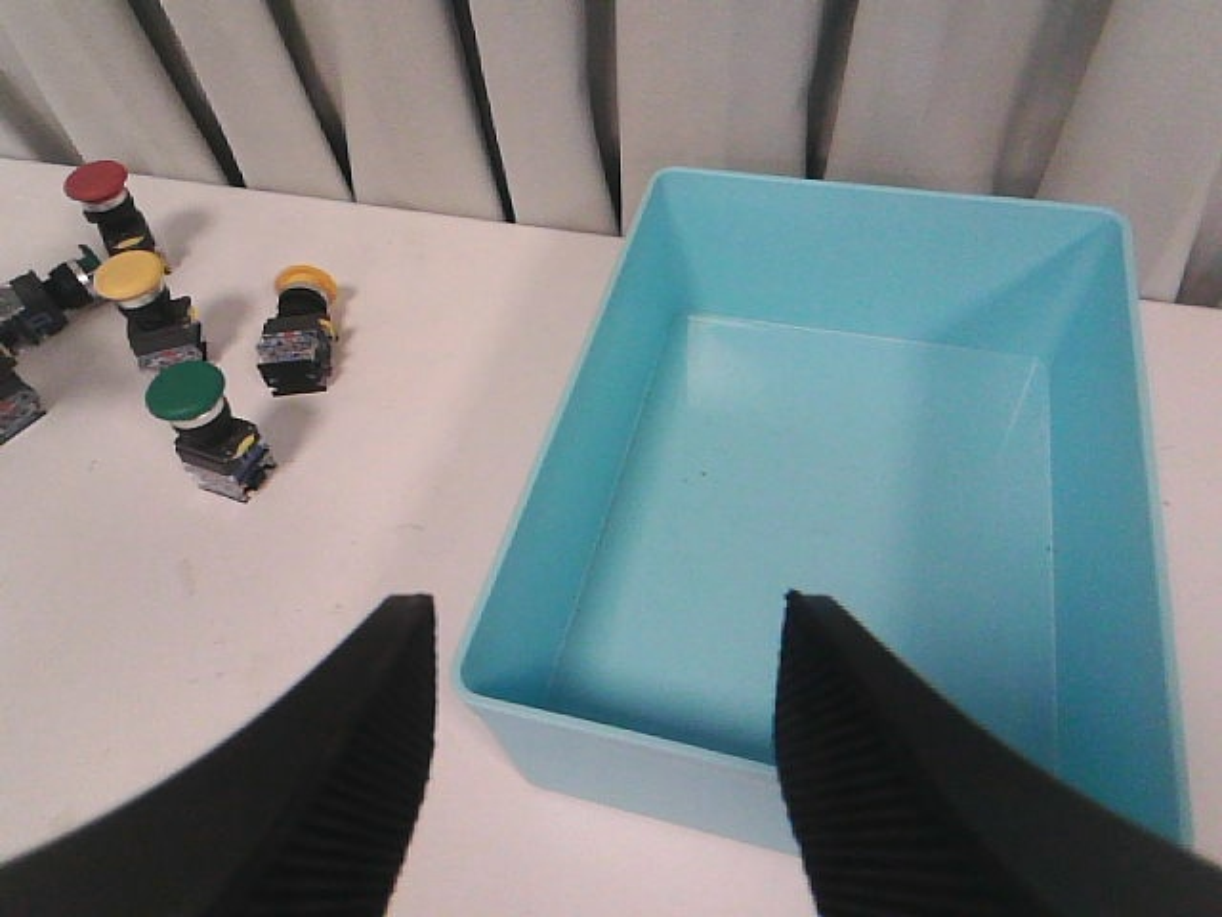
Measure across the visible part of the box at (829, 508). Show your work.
True size ~ 24.4 cm
Edges: (513, 518), (1156, 499)
Apparent size = sqrt((1156 - 513)**2 + (518 - 499)**2) = 643 px
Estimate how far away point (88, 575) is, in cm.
50.0
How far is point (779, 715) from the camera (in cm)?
11.4
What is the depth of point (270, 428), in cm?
55.7
